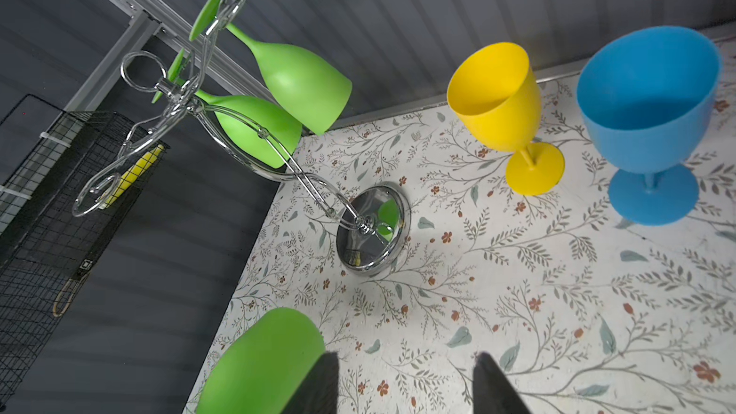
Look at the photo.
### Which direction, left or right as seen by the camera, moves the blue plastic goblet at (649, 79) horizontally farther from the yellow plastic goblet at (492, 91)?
right

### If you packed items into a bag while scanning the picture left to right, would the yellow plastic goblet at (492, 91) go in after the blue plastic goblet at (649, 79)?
no

